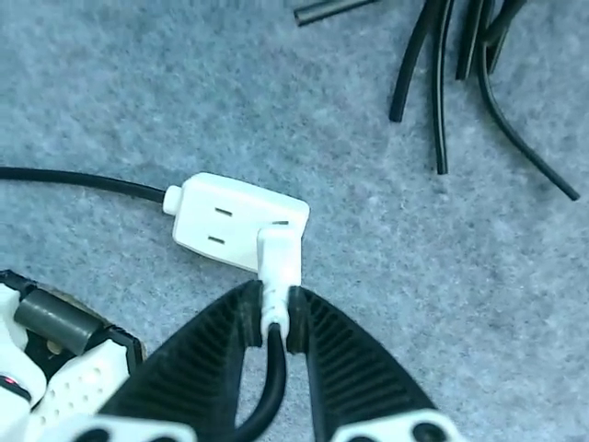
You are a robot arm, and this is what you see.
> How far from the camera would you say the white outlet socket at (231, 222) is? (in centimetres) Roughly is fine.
The depth is 16 cm.
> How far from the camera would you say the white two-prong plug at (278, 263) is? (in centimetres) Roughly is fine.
The depth is 13 cm.
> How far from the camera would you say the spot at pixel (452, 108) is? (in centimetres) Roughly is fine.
The depth is 16 cm.
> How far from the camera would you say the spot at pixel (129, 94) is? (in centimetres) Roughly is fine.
The depth is 16 cm.
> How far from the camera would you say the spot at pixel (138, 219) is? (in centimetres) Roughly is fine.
The depth is 18 cm.
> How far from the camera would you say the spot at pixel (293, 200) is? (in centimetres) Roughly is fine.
The depth is 16 cm.
